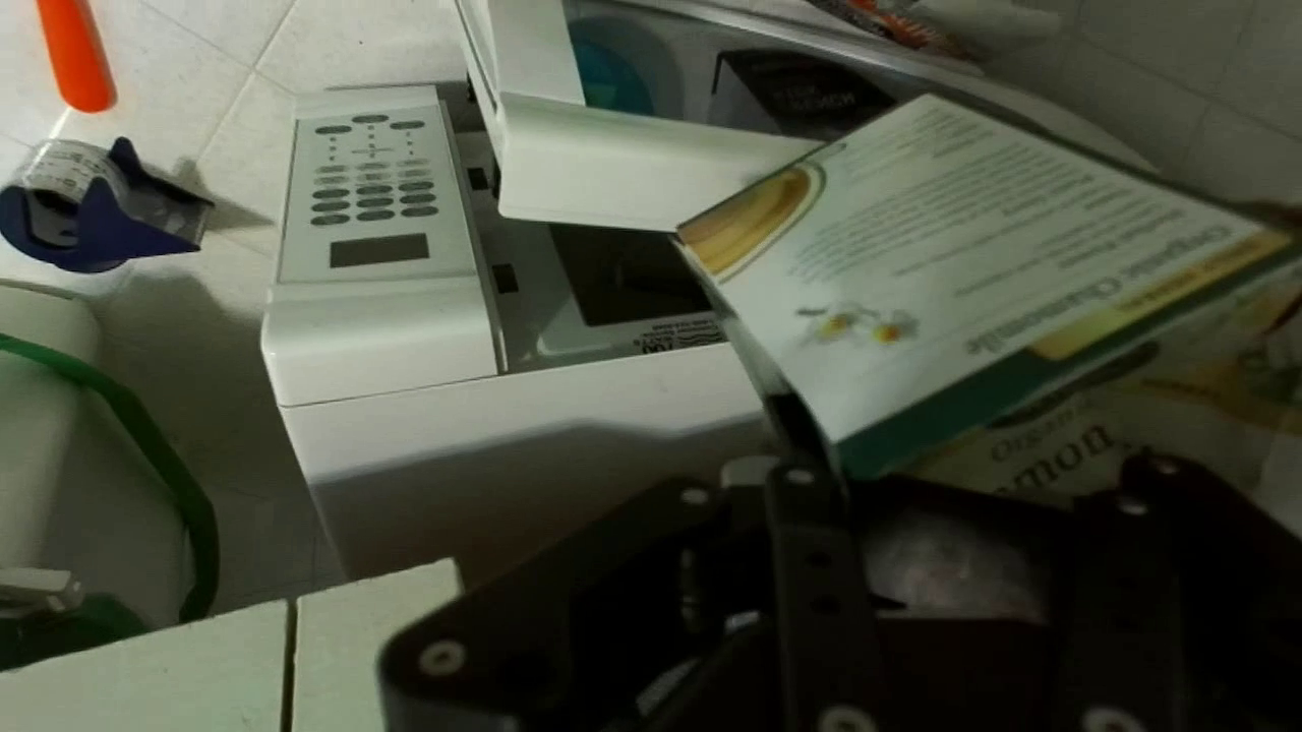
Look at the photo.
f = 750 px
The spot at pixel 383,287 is 23.1 cm above the floor.
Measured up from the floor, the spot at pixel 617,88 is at 4.3 cm.
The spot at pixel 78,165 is 2.6 cm above the floor.
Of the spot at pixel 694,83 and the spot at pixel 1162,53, the spot at pixel 1162,53 is higher.
